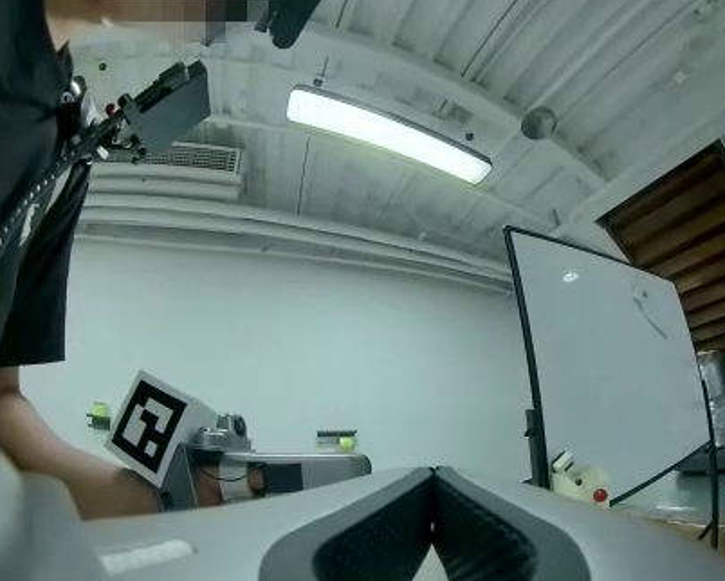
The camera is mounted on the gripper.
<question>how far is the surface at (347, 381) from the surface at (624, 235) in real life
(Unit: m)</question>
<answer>approximately 2.90 meters</answer>
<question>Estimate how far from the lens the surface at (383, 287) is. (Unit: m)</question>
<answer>approximately 2.64 meters</answer>
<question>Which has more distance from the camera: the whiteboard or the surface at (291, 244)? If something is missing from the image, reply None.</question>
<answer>the surface at (291, 244)</answer>
